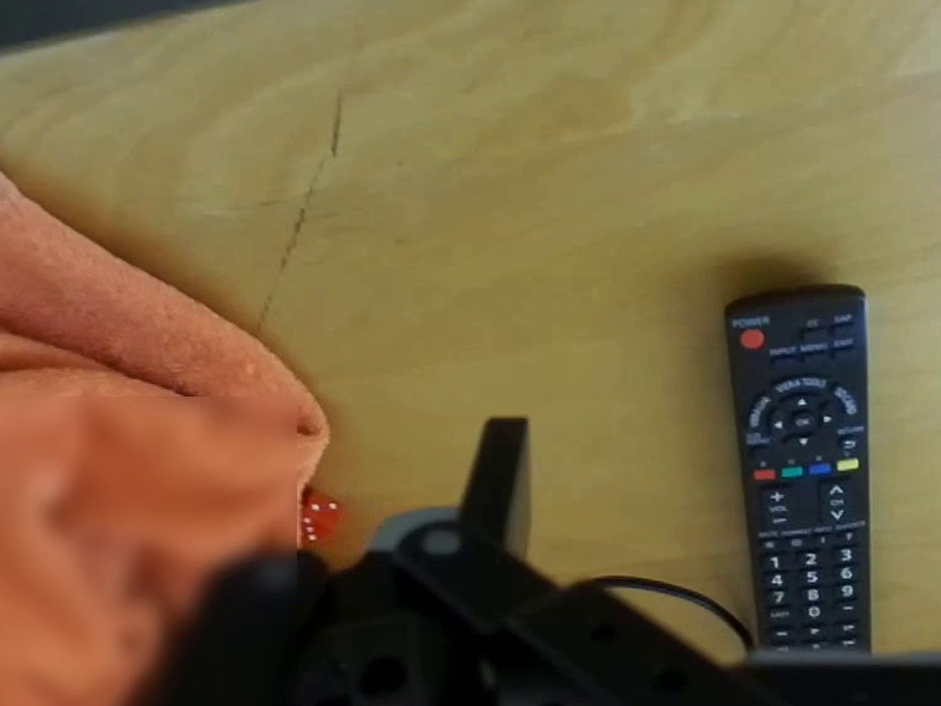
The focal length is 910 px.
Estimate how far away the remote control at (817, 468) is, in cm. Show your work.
Real size ≈ 4.9 cm
Opposite edges: (742, 470), (868, 468)
Size in the image = √((868 - 742)² + (470 - 468)²) = 126 px
Depth = focal length · real size / size in the image = 910 · 4.9 / 126 = 35.4 cm
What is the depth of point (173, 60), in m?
0.301
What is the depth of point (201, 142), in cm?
31.6
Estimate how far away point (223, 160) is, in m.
0.319
